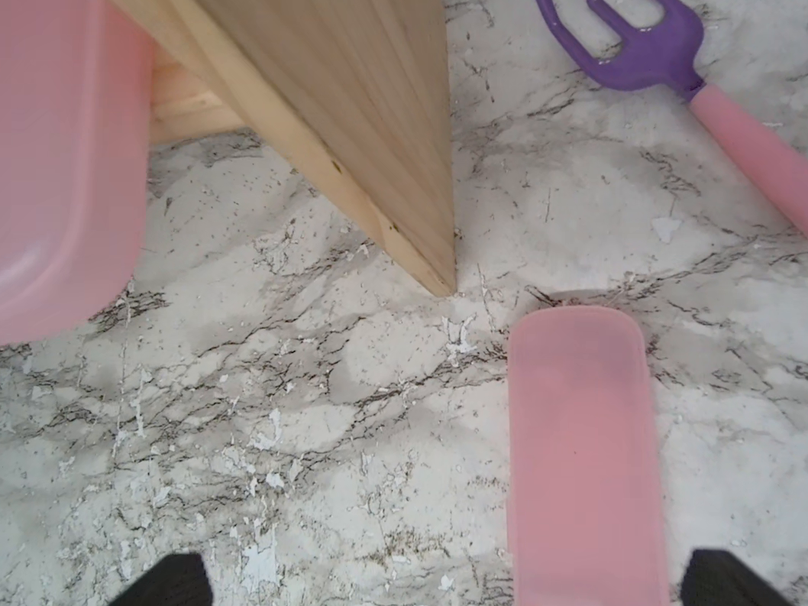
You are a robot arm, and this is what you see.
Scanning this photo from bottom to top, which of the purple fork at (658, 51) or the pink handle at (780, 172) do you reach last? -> The purple fork
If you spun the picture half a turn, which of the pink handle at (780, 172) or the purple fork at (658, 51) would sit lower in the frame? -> The purple fork
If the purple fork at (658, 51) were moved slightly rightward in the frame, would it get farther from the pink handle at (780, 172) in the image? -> No
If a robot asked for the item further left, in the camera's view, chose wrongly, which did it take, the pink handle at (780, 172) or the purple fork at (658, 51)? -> The pink handle
